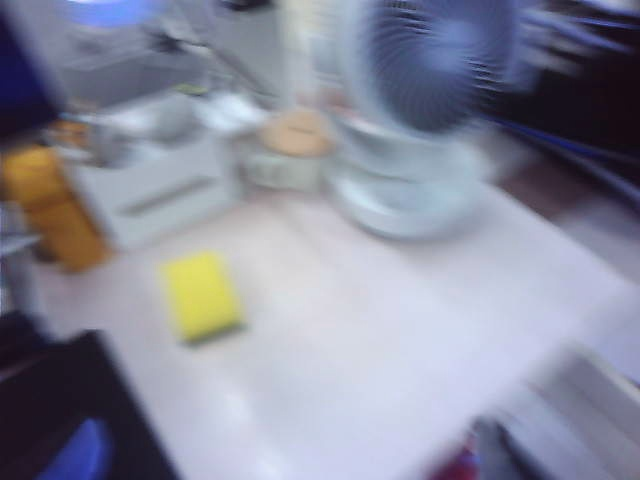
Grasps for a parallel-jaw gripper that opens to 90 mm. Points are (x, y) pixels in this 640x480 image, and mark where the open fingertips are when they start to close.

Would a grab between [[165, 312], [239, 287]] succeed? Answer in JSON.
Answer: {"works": true}

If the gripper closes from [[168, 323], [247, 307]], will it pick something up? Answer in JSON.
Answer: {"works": true}

